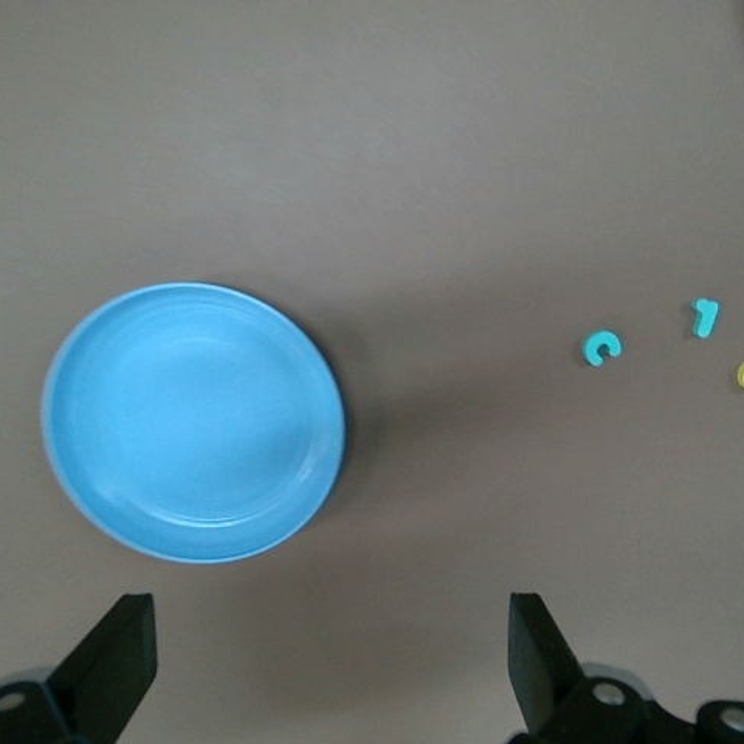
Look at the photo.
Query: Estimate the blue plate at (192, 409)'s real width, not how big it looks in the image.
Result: 20 cm.
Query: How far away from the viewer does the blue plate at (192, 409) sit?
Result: 42 cm.
